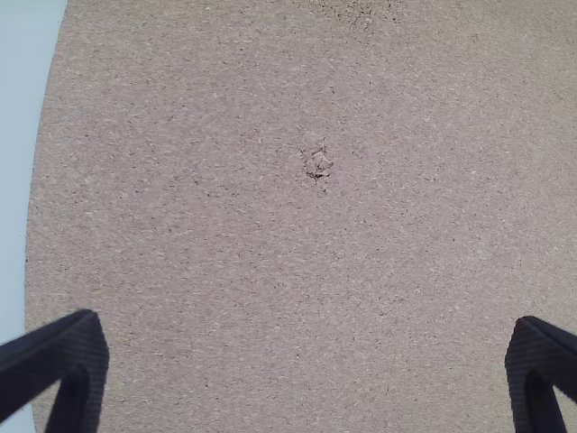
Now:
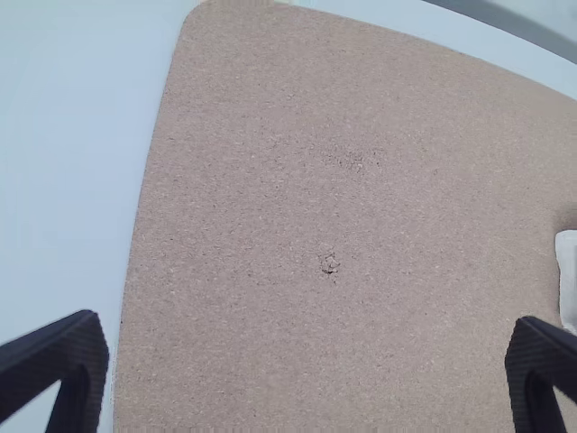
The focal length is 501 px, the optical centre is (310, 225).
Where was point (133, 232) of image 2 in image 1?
[37, 130]
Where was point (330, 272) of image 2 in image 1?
[318, 176]
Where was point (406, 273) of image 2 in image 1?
[429, 180]
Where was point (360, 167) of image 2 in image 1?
[368, 22]
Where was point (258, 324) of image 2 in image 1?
[209, 255]
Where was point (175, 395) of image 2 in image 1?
hidden
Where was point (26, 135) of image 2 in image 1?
out of view
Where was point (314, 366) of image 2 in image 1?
[290, 315]
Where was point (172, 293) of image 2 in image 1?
[87, 215]
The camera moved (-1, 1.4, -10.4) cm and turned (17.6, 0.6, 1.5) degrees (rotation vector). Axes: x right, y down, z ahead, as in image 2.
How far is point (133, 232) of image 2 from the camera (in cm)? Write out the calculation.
Match in image 1: (37, 130)
Lens distortion: too large to triangulate
Depth by eye ≈ 27.9 cm
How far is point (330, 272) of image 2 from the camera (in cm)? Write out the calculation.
Match in image 1: (318, 176)
Lens distortion: small
Without the rotation = (318, 176) rotated by (-17.6, -0.6, -1.5) degrees = (314, 331)
Shift in y = 331 - 272 = 59 px
Pixels from centre = 331 - 225 = 106 px
Depth = (focal length × move down - pixels from centre × move ahead) / shift = (501 × 1.4 - 106 × (-10.4)) / 59 = (701.4 - (-1102.4)) / 59 = 1803.8 / 59 = 30.6 cm
